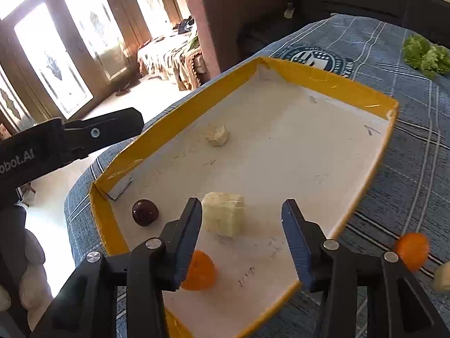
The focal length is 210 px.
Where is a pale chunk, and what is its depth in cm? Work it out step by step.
Position in the image: (221, 208)
Edges: (219, 235), (224, 192)
Apparent span = sqrt((224 - 219)^2 + (235 - 192)^2) = 43 px
Real span: about 3.5 cm
Distance from the camera = focal length * real span / apparent span = 210 * 3.5 / 43 = 17.1 cm
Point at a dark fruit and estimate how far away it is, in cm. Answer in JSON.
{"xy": [145, 213], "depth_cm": 18.6}
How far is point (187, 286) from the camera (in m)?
0.13
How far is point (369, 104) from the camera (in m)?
0.22
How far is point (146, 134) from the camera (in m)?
0.24
